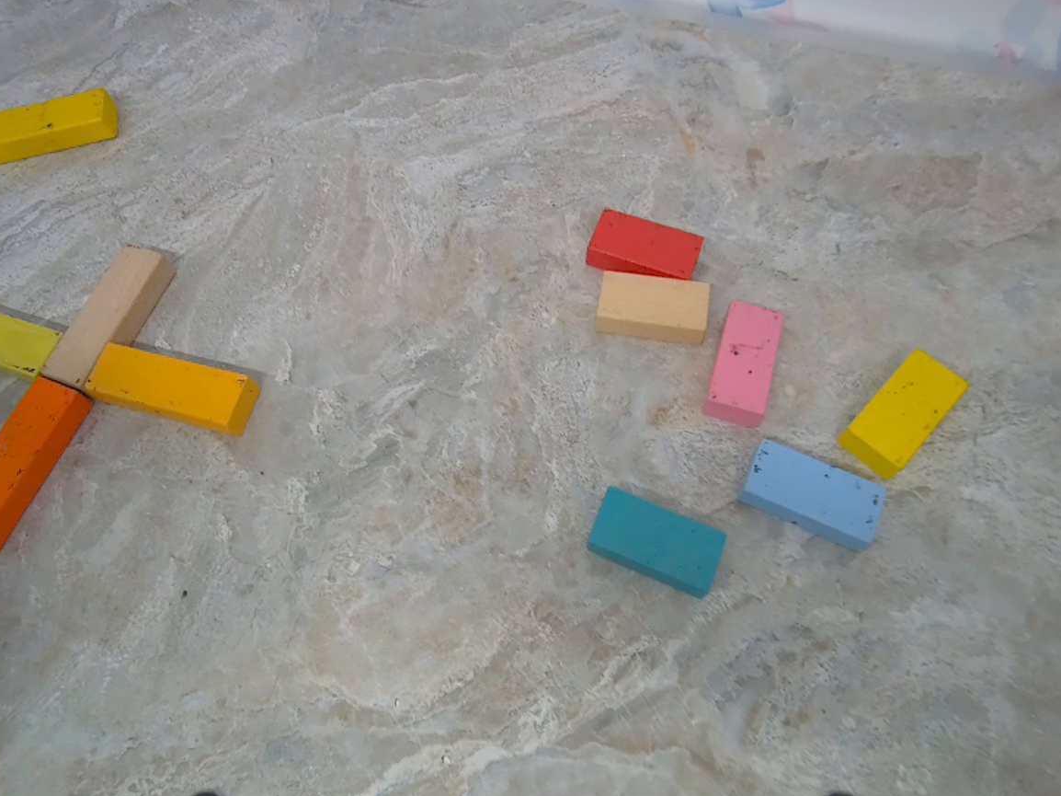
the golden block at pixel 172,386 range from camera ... 0.337 meters
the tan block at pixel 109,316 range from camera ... 0.357 meters
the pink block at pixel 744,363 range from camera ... 0.325 meters
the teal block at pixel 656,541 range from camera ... 0.294 meters
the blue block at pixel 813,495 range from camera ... 0.298 meters
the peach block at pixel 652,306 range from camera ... 0.340 meters
